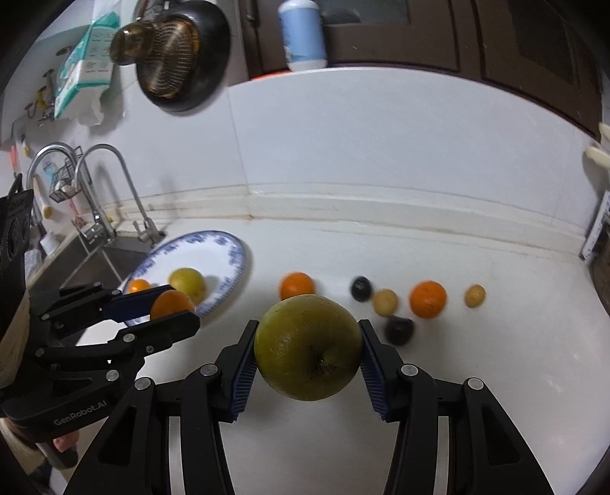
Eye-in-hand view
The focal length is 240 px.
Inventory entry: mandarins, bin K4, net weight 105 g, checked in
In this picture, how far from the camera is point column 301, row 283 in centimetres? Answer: 24.8
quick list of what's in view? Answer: Several round fruits, a blue-and-white plate, a sink with faucets, a hanging pan, a bottle, a teal and white packet and black gripper parts.
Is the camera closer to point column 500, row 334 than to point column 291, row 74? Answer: yes
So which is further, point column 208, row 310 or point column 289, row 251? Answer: point column 289, row 251
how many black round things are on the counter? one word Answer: Two
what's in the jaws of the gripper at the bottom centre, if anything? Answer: It's holding a large round yellow-green fruit.
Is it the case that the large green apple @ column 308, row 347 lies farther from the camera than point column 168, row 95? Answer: no
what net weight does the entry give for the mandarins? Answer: The entry gives a net weight of 105 g.
